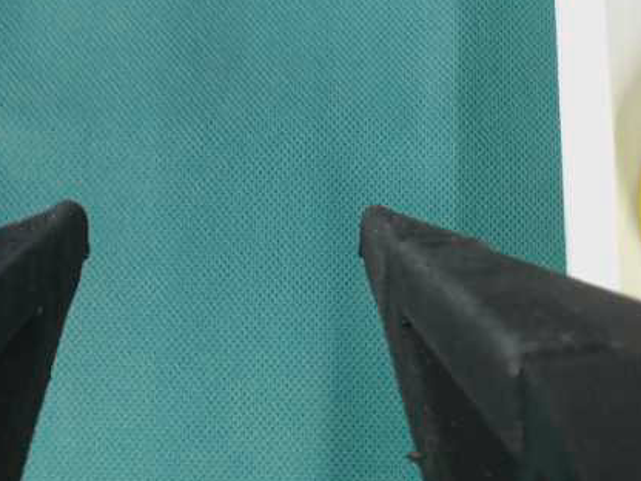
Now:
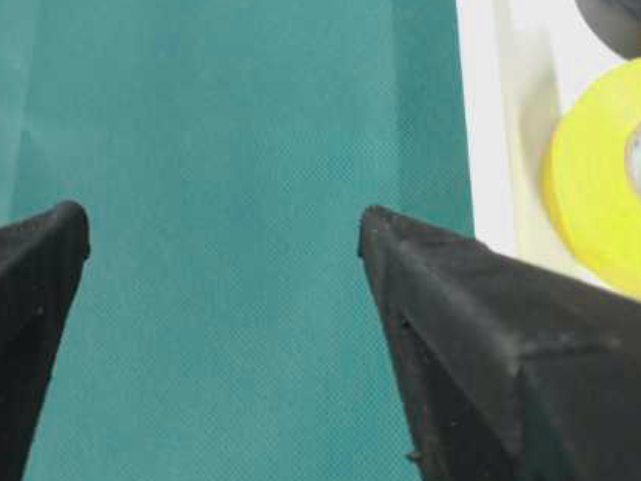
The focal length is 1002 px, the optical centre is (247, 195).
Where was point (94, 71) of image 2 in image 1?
[65, 42]
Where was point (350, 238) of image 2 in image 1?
hidden
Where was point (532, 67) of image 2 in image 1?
[633, 41]
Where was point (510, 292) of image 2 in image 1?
on the gripper
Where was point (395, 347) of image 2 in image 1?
on the gripper
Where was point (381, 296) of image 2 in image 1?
on the gripper
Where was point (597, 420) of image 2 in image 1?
on the gripper
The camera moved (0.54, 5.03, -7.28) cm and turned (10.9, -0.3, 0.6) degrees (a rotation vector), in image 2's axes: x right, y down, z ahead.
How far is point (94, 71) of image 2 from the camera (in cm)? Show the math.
Match in image 1: (65, 42)
Lens distortion: small
Without the rotation = (65, 42) rotated by (-10.9, 0.3, -0.6) degrees = (72, 236)
Disparity in y = 236 - 71 = 165 px
Pixels from centre = 236 - 195 = 41 px
Depth = (focal length * move down - pixels from centre * move ahead) / disparity = (1002 * 5.03 - 41 * (-7.28)) / 165 = (5040.06 - (-298.48)) / 165 = 5338.54 / 165 = 32.4 cm
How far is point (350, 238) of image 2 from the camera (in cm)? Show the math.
Match in image 1: hidden, so can't triangulate
Depth by eye ~ 30.6 cm
